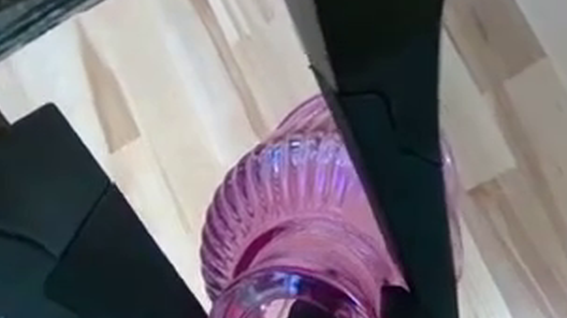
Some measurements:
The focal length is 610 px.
- the spot at <152, 274> depth: 0.116 m
- the spot at <311, 83> depth: 0.419 m
- the spot at <339, 34> depth: 0.083 m
